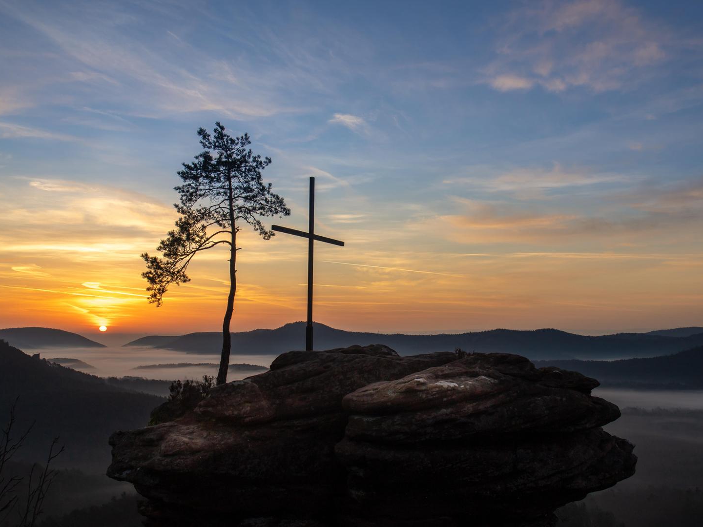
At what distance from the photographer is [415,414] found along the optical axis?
17.4 meters

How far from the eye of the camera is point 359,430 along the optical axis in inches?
693

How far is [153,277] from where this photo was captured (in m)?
33.7

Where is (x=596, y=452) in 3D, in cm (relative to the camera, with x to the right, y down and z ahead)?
(938, 726, 1937)

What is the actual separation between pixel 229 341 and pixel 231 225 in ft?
25.9

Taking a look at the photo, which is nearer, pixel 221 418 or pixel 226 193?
pixel 221 418

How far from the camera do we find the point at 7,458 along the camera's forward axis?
20.1ft

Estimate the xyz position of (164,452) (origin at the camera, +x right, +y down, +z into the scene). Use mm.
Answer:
(-6744, 6813, 18352)

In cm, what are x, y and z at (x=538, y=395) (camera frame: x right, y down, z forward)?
(681, 483, 1841)

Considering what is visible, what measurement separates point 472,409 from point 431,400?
1467mm

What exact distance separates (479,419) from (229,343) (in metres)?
19.0

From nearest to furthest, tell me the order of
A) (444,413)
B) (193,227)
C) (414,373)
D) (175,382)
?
(444,413) < (414,373) < (175,382) < (193,227)

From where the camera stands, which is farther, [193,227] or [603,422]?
[193,227]

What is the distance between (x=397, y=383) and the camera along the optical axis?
59.8 feet

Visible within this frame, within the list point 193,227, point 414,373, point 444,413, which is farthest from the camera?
point 193,227

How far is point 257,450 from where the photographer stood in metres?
18.8

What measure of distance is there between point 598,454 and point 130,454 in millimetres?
17725

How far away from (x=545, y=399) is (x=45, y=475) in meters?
16.3

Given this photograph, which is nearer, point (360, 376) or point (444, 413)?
point (444, 413)

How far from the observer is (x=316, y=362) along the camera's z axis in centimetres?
2161

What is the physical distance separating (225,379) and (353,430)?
49.4ft

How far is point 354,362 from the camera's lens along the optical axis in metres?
21.7

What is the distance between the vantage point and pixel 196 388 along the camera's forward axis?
89.5ft
